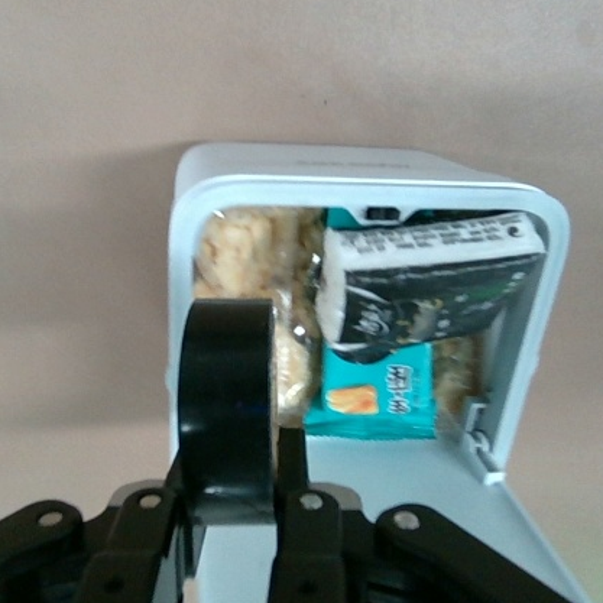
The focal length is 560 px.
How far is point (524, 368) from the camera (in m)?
0.23
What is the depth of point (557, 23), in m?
0.30
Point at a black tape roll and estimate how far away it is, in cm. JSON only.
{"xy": [224, 368], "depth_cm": 12.8}
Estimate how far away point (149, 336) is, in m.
0.33
